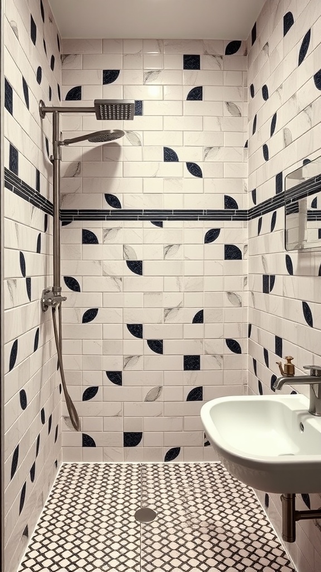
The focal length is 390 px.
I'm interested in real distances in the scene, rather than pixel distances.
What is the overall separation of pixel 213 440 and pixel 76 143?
6.11 ft

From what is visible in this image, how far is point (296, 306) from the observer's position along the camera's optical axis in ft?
5.27

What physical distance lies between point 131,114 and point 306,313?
4.34ft

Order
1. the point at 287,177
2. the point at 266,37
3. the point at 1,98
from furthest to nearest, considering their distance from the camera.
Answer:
the point at 266,37 → the point at 287,177 → the point at 1,98

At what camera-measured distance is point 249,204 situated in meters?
2.33

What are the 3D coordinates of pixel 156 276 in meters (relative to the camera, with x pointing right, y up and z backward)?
(-0.02, 0.05, -2.34)

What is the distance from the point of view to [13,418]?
147cm

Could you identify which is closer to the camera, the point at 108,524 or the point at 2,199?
the point at 2,199

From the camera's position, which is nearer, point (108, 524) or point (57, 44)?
point (108, 524)

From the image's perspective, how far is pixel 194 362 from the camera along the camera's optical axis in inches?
93.0

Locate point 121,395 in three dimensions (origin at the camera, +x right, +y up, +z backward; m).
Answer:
(-0.23, -0.65, -2.35)

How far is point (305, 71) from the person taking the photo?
4.91 feet

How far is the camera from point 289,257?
5.55 feet

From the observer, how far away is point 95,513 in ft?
6.18

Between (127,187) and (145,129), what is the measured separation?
0.36 metres

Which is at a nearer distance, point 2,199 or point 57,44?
point 2,199

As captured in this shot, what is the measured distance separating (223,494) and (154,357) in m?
0.81

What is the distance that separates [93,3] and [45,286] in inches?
57.9

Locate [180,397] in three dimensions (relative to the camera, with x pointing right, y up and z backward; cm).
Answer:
(12, -67, -236)

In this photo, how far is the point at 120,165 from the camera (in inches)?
91.3

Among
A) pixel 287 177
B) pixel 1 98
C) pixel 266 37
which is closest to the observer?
pixel 1 98

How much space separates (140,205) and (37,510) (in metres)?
1.65

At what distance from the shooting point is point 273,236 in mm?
1904
